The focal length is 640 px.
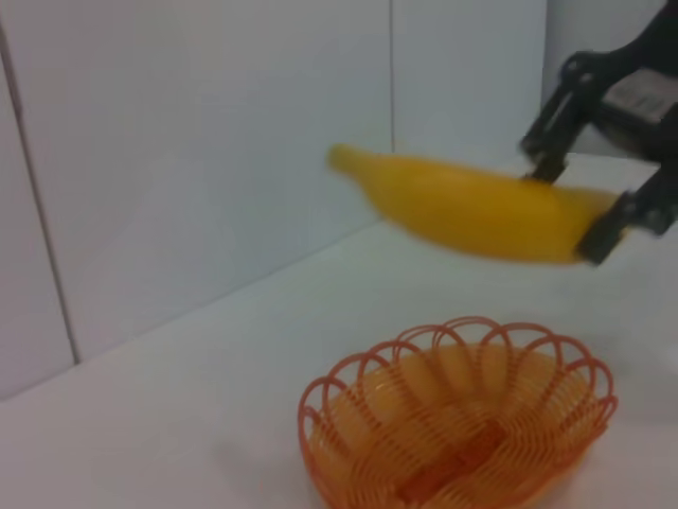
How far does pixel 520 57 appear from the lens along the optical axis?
852 millimetres

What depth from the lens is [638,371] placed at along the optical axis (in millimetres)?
418

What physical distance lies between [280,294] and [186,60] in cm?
20.3

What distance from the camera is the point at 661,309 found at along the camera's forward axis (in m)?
0.491

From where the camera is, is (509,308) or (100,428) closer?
(100,428)

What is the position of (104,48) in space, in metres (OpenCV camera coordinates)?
(-0.146, -0.135, 0.419)

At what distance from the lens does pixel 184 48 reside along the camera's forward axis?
18.24 inches

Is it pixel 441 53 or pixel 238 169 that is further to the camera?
pixel 441 53

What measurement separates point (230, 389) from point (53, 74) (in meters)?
0.227

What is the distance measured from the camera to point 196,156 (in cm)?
49.4

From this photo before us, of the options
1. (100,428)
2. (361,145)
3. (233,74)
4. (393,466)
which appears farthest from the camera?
(361,145)

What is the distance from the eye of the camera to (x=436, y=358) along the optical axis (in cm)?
36.7

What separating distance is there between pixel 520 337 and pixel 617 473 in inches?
5.33

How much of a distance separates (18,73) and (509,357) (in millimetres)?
331

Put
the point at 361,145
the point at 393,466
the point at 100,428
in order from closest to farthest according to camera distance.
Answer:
the point at 393,466, the point at 100,428, the point at 361,145

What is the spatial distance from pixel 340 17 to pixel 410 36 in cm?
11.1

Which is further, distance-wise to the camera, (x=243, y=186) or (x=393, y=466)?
(x=243, y=186)

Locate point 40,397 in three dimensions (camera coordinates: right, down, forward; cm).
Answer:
(-19.5, 9.3, 43.6)

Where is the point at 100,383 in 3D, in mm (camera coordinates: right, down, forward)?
(-159, 86, 446)

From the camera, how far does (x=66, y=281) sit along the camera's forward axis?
44.0 centimetres

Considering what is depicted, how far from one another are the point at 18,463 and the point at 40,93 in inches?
8.66

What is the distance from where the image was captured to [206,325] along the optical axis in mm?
513

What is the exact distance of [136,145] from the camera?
1.486ft
